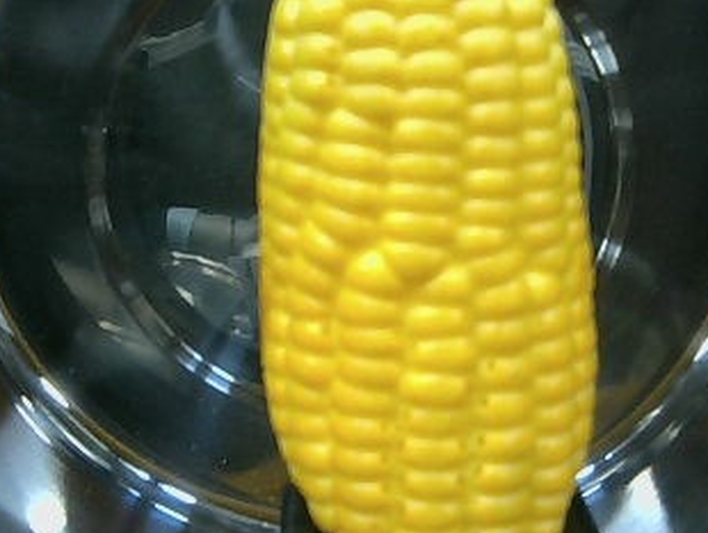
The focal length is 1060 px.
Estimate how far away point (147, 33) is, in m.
0.25
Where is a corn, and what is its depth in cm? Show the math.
Pixel: (423, 229)
Edges: (261, 205), (581, 199)
Size in pixels = √((581 - 261)² + (205 - 199)²) = 320 px
True size ≈ 4.0 cm
Depth = focal length × true size / size in pixels = 1060 × 4.0 / 320 = 13.2 cm
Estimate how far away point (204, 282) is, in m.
0.27
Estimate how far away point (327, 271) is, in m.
0.13
